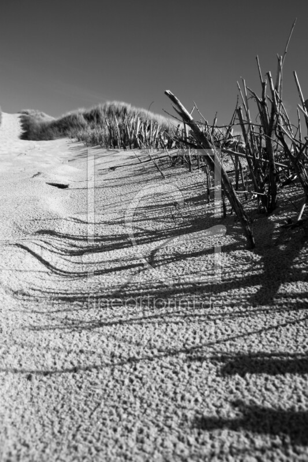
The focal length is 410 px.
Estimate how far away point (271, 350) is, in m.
0.976
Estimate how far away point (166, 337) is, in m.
1.009
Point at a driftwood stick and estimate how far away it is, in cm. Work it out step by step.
Position in the image: (213, 165)
Endpoints: (169, 90), (253, 247)
Apparent size = √((253 - 169)² + (247 - 90)²) = 178 px
Actual size ≈ 50.0 cm
Depth = focal length × actual size / apparent size = 410 × 50.0 / 178 = 115.2 cm
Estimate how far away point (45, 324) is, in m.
1.049
